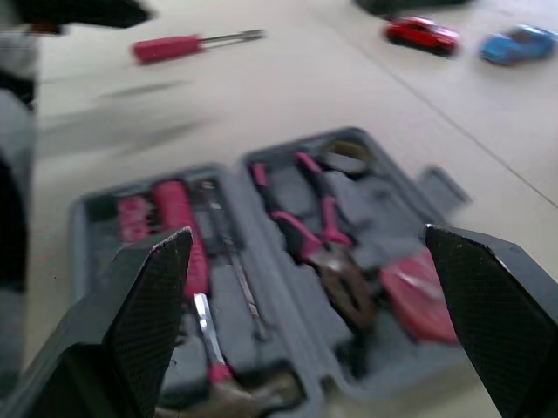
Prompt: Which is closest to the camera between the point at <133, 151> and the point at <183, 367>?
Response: Should be the point at <183, 367>.

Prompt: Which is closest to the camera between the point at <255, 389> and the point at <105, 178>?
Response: Should be the point at <255, 389>.

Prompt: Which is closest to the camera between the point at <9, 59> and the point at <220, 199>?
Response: Should be the point at <220, 199>.

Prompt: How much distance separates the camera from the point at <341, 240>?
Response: I'd estimate 9.0 inches.

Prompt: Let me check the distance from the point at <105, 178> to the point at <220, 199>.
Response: Around 4.5 inches, point to point.

